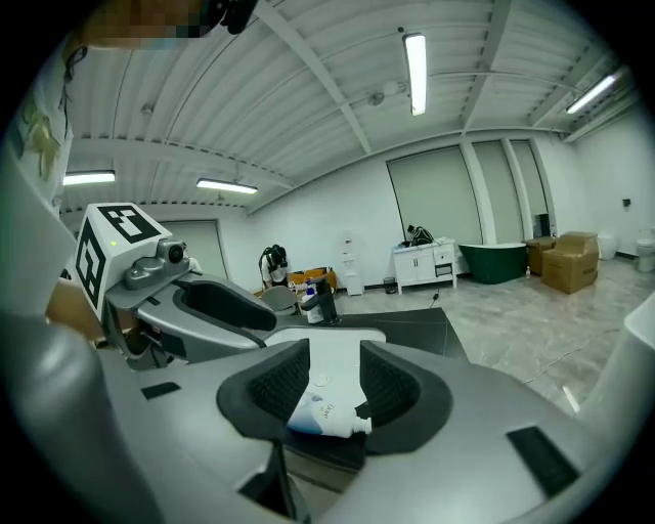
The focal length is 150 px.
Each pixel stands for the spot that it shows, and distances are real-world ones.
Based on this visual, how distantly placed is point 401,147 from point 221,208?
4626mm

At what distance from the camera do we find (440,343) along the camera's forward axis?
1.025 ft

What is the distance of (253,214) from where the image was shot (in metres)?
4.24

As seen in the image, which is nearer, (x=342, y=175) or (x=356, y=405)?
(x=356, y=405)

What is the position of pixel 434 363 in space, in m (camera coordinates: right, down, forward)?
(0.050, 0.048, 0.059)

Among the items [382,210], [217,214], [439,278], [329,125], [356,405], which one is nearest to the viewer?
[356,405]

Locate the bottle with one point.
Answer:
(325,412)

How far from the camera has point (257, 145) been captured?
79.20 inches

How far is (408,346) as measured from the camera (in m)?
0.35

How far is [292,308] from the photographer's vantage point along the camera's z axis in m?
1.85

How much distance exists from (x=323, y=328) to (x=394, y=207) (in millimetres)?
2991

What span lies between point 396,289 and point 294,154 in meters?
3.23

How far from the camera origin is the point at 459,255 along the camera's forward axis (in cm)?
237.0

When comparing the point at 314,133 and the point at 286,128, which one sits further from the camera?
the point at 314,133

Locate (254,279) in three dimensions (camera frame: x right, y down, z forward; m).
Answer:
(-2.227, 0.461, 4.290)

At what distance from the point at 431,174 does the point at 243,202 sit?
15.274ft

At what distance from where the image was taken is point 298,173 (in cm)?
328.7

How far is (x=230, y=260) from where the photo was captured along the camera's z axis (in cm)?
376.9
